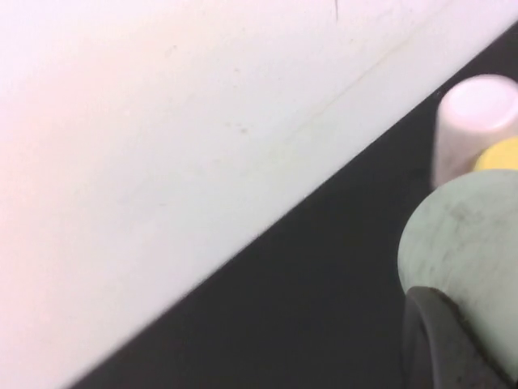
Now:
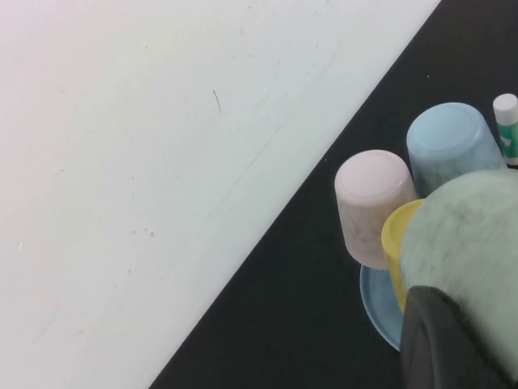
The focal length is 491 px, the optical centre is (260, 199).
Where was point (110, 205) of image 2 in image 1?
[211, 90]
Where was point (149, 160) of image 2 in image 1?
[255, 54]
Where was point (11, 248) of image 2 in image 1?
[118, 108]
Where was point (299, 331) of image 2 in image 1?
[366, 254]
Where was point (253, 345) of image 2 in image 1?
[318, 258]
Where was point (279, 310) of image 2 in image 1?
[351, 232]
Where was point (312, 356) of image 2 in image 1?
[373, 279]
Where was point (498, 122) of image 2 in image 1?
out of view
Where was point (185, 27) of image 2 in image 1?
out of view
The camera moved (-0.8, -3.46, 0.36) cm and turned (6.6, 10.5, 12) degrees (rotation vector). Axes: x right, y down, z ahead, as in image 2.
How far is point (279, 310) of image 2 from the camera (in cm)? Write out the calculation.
Match in image 1: (351, 232)
Lens distortion: small
Corrected for the turn = (351, 232) rotated by (-6.6, -10.5, -12) degrees = (272, 278)
Parallax in y = 278 - 310 = -32 px
Pixels from centre = 278 - 199 = 79 px
Depth = (focal length * move down - pixels from centre * move ahead) / parallax = (491 * (-3.46) - 79 * 0.36) / (-32) = (-1698.86 - 28.44) / (-32) = -1727.3 / (-32) = 54.0 cm
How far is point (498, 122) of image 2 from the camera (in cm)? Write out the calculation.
Match in image 1: out of view, so can't triangulate
Depth by eye: about 48.6 cm
